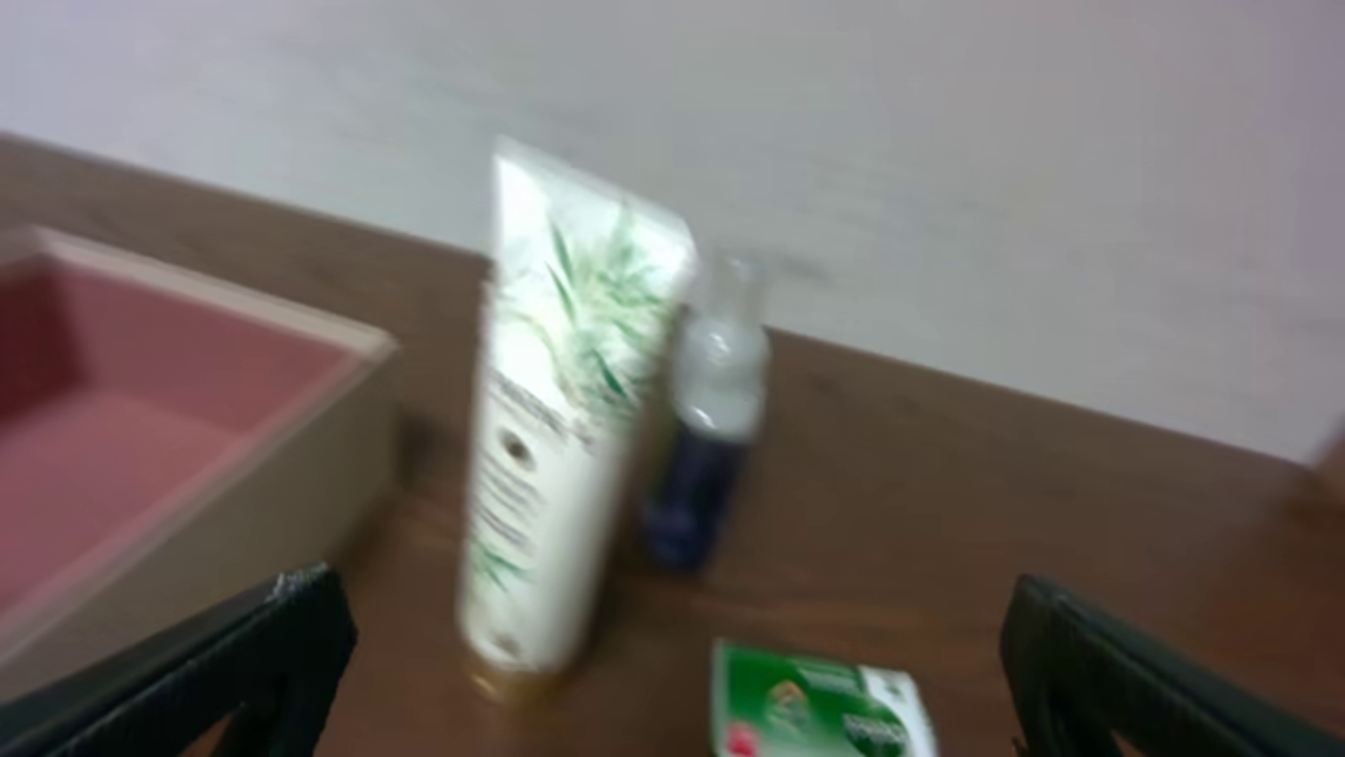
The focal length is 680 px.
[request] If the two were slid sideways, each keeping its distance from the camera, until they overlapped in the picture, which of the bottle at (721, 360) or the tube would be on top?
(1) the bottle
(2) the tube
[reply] 2
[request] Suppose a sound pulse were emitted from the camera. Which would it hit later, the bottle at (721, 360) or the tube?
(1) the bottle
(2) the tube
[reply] 1
